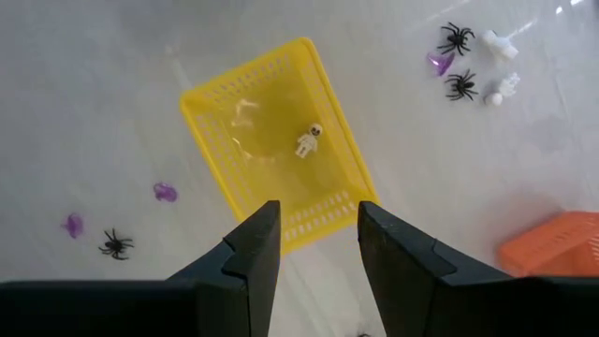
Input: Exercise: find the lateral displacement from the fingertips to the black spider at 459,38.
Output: Right: 14.2 centimetres
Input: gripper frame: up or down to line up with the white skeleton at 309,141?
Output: Down
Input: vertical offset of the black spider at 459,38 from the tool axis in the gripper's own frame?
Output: Up: 6.9 centimetres
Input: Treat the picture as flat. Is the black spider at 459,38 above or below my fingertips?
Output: Above
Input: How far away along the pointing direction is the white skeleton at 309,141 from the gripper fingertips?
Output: 18.0 centimetres
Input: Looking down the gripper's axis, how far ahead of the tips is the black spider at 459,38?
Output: 21.6 centimetres
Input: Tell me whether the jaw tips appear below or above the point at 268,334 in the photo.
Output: Above
